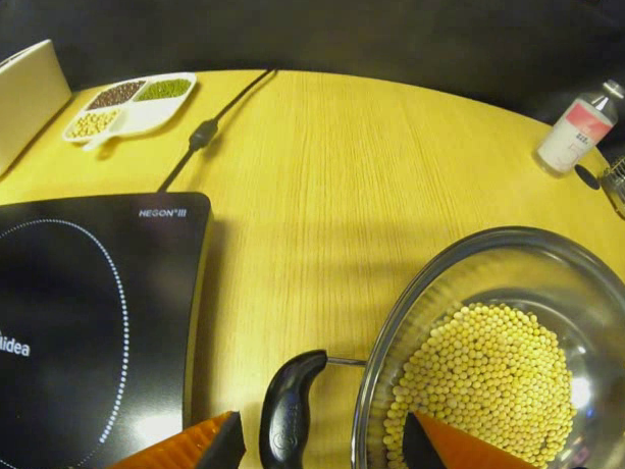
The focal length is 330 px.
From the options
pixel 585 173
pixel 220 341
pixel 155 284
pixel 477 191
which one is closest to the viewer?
pixel 155 284

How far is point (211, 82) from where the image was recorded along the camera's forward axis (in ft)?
1.261

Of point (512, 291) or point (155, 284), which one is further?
point (512, 291)

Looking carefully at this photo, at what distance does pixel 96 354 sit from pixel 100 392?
2.4cm

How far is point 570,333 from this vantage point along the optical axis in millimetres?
196

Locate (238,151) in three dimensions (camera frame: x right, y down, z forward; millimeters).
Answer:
(-72, -94, 305)

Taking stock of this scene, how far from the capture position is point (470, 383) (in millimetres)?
182

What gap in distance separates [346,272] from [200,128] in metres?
0.202

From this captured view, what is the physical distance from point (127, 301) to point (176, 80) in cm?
36.0

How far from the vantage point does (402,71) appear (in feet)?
1.324

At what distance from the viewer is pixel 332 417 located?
0.167 metres

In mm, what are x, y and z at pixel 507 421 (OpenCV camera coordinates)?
(142, 147, 166)

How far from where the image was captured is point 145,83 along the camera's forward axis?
369 mm

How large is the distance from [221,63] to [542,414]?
0.575m

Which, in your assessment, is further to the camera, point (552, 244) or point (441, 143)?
point (441, 143)

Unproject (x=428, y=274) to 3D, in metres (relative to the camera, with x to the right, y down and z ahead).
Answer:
(0.060, 0.022, 0.159)

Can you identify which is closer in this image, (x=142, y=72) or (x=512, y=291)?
(x=512, y=291)

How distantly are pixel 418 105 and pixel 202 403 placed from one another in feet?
1.436

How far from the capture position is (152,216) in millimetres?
191

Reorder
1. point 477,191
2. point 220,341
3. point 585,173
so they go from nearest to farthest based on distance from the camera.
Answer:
point 220,341, point 477,191, point 585,173

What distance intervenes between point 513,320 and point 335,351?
143mm

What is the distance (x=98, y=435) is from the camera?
11.3cm

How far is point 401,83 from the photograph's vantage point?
0.423 m
